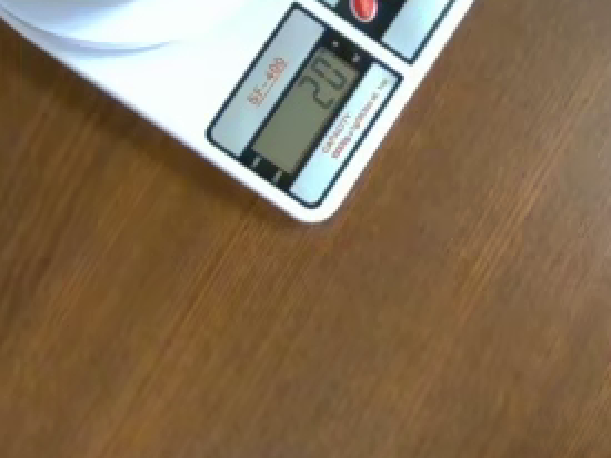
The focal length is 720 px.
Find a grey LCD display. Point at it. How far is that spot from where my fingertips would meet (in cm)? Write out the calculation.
Where the fingertips would meet: at (305, 415), depth ≈ 9.5 cm
Grey LCD display: at (323, 83), depth ≈ 30.1 cm
Forward = object depth - fingertip depth = 30.1 - 9.5 = 20.6 cm
Right of the fingertips ≈ 0.5 cm
Down from the fingertips ≈ -6.5 cm
Straight-line distance = sqrt(forward^2 + right^2 + down^2) = sqrt(20.6^2 + 0.5^2 + (-6.5)^2) = 21.6 cm
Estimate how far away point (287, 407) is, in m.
0.30
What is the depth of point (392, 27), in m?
0.30
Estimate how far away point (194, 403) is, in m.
0.30
